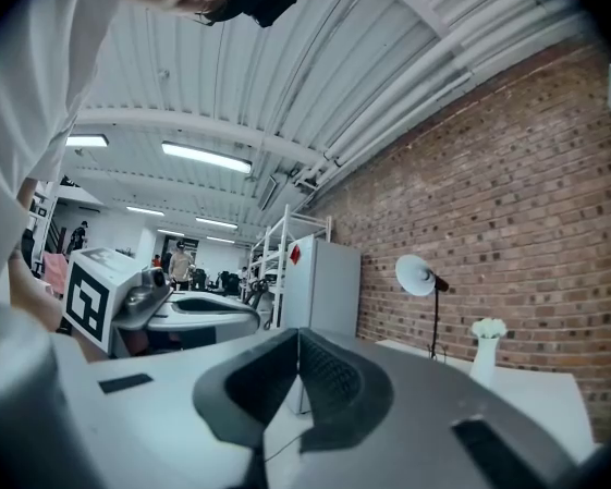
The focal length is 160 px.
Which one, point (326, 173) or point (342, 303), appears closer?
point (342, 303)

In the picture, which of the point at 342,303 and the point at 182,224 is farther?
the point at 182,224

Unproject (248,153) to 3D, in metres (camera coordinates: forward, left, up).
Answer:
(2.202, 0.847, 1.383)

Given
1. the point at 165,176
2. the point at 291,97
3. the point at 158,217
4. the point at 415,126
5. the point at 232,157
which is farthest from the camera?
the point at 158,217

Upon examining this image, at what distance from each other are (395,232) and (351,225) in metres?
0.601

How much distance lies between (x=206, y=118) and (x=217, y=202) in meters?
2.630

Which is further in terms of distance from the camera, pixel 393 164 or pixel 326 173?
pixel 326 173

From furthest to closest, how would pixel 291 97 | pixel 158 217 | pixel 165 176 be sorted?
pixel 158 217 → pixel 165 176 → pixel 291 97

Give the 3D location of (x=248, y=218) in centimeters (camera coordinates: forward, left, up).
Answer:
(460.0, 165.5, 76.6)

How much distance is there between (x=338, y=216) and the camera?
206.8 centimetres

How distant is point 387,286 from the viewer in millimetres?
1251

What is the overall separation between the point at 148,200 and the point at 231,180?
346.0 cm

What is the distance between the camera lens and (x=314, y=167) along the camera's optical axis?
74.93 inches

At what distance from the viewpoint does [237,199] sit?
3.577 m

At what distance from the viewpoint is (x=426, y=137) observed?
104.7 centimetres

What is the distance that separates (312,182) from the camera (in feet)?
7.433

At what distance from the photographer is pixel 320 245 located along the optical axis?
130.0 cm

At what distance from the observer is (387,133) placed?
1239 mm

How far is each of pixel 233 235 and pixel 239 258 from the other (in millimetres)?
885

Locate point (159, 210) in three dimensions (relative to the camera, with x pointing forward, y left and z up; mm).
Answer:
(3869, 4374, 1015)

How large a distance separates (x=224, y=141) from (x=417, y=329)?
9.793 feet

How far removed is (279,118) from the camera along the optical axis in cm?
161.0

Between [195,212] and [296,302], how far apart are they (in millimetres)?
4924
